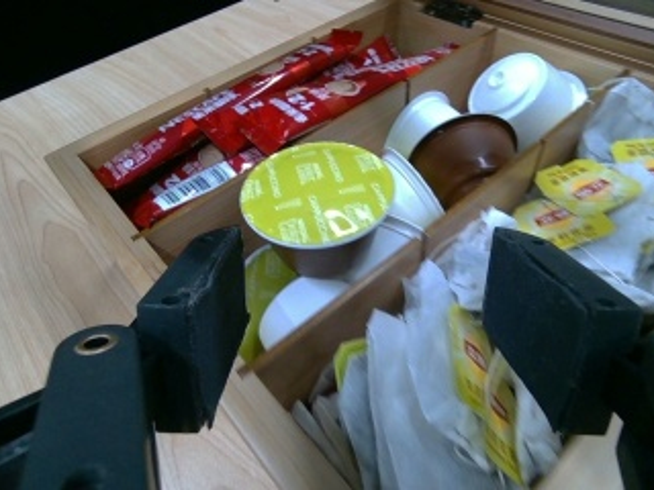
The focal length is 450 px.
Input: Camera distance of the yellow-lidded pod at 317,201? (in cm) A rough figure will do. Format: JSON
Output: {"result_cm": 15}
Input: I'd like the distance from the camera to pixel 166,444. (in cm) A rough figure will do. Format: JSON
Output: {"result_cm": 18}
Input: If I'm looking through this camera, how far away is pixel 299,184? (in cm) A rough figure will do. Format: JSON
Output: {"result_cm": 15}
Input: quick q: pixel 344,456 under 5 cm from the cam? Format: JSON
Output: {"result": false}
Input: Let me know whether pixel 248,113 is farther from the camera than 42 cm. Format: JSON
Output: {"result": false}
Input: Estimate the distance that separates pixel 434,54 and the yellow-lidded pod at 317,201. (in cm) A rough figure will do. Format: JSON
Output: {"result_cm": 14}
